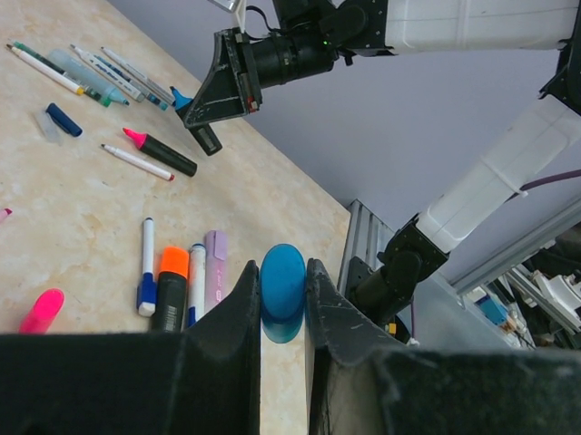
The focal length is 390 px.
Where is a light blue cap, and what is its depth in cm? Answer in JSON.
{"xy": [281, 272], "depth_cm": 12.4}
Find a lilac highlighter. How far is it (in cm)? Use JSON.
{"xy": [214, 237], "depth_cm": 43.5}
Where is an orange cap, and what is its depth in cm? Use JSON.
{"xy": [174, 262], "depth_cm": 37.4}
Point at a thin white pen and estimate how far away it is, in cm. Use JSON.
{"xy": [115, 151], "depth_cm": 43.9}
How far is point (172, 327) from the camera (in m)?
0.327
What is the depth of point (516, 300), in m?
1.201
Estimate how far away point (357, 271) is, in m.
0.605
